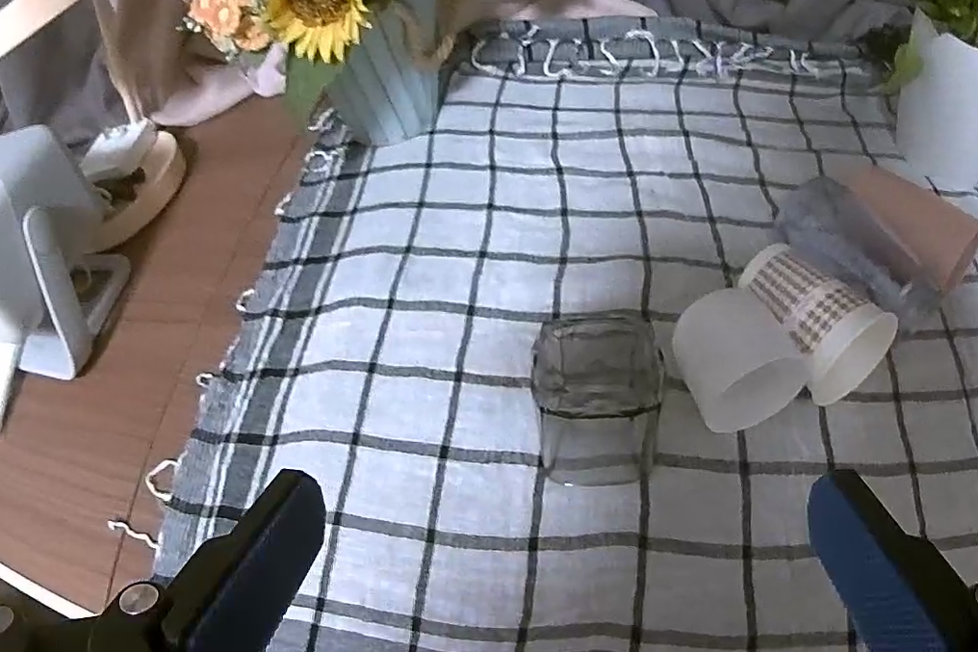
Query: The frosted white cup located at column 741, row 367: how wide (mm)? No need to be exact. Just the number.
Result: 63
Query: Say which is nearer to the lens: the frosted white cup located at column 741, row 367 or the white plant pot located at column 965, row 106.
Result: frosted white cup
Query: Ranking the cloth located at column 597, row 167 and the patterned paper cup located at column 842, row 332 by distance from the camera, which comes out farther?
Result: cloth
